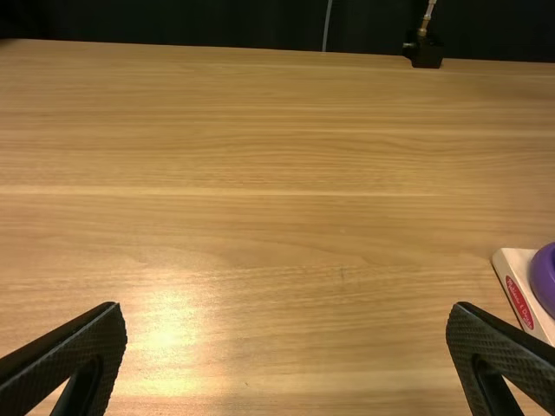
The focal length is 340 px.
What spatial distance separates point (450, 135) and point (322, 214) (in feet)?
0.71

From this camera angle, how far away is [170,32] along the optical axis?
56.2cm

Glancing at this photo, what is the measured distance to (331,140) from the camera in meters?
0.38

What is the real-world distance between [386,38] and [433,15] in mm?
81

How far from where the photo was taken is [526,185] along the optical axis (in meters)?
0.34

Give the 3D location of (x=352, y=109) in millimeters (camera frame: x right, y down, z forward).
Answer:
(91, -123, 431)

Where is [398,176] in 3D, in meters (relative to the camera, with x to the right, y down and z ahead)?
(0.118, -0.030, 0.338)

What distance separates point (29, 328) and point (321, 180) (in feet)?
0.82

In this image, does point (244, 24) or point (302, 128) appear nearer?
point (302, 128)

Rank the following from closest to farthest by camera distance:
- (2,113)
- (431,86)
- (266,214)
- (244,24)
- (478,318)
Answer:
(478,318), (266,214), (2,113), (431,86), (244,24)

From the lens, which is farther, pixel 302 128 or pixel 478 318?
pixel 302 128

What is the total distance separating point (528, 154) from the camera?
381 mm

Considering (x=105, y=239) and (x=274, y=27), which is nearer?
(x=105, y=239)

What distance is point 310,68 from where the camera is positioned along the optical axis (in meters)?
0.52

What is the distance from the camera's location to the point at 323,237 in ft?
0.90

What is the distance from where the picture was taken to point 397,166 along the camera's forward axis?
350 millimetres

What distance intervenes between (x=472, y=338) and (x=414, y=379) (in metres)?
0.15

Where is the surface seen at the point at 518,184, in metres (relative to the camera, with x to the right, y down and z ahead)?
(0.242, -0.023, 0.342)

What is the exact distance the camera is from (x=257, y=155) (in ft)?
1.15

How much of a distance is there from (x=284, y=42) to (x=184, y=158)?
346mm

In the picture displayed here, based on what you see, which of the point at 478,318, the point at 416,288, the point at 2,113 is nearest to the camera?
the point at 478,318

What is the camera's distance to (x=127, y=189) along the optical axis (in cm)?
30.2

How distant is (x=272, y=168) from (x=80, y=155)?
19.1 centimetres
